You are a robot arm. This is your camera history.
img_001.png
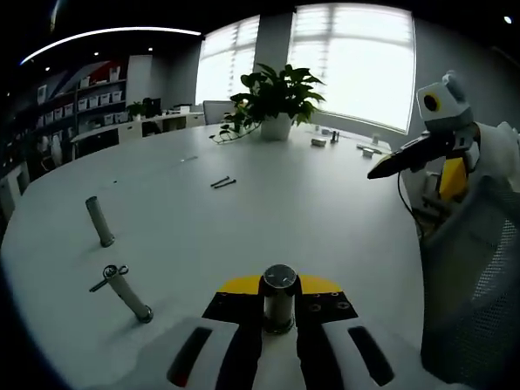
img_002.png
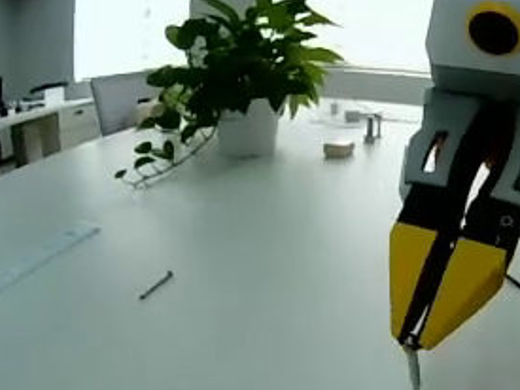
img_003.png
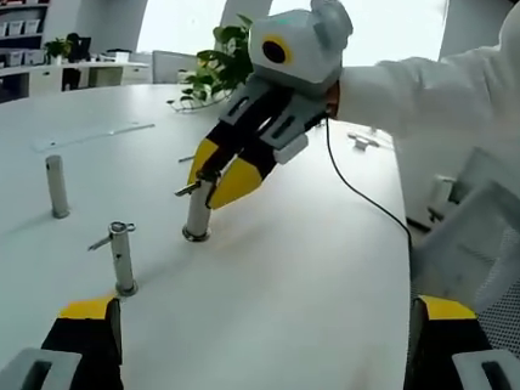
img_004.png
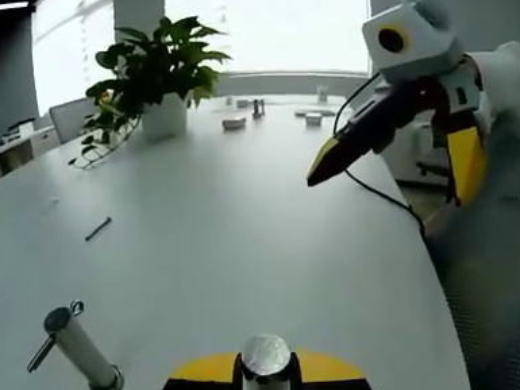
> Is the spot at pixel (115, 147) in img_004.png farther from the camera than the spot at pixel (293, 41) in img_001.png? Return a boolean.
False
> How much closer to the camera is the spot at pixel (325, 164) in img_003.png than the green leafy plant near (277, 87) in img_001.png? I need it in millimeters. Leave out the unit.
124
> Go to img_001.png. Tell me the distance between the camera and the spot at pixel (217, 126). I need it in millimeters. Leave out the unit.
1144
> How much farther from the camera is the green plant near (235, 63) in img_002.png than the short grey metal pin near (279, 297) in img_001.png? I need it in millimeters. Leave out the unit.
679
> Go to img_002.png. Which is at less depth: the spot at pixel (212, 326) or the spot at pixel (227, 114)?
spot at pixel (212, 326)
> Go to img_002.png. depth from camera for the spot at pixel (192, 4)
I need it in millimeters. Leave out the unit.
2796
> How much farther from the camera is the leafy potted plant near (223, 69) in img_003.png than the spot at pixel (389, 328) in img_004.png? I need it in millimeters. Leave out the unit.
616
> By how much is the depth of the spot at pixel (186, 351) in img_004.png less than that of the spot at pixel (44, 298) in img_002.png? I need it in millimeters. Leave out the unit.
218
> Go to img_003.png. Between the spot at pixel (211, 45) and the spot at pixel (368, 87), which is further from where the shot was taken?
spot at pixel (211, 45)
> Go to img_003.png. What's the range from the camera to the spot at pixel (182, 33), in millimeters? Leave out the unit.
2910
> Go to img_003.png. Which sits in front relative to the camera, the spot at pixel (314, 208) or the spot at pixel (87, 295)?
spot at pixel (87, 295)
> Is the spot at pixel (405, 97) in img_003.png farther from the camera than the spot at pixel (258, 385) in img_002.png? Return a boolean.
False
